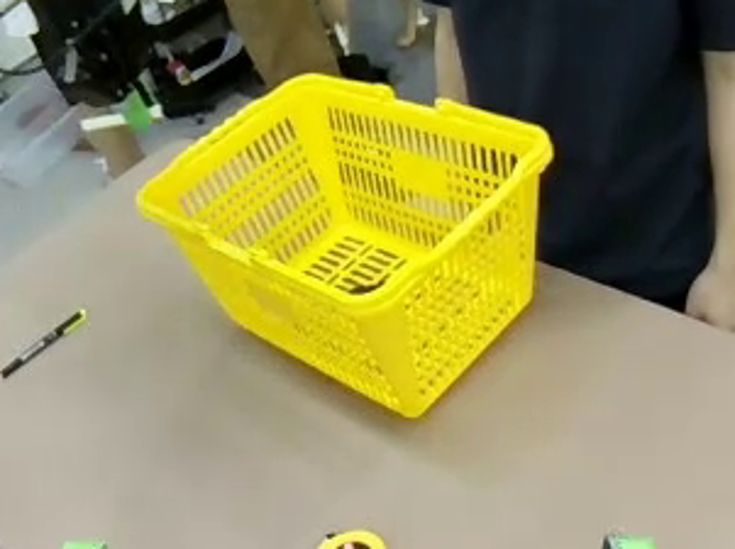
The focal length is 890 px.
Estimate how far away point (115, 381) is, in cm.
96.6
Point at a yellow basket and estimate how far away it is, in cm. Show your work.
Pixel: (357, 223)
Opposite edges: (216, 132), (526, 303)
Span in pixels = sqrt((526 - 216)^2 + (303 - 132)^2) = 354 px
Physical span: about 37.1 cm
Depth = focal length * physical span / span in pixels = 890 * 37.1 / 354 = 93.3 cm
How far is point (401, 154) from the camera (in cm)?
91.0
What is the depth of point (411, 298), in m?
0.69
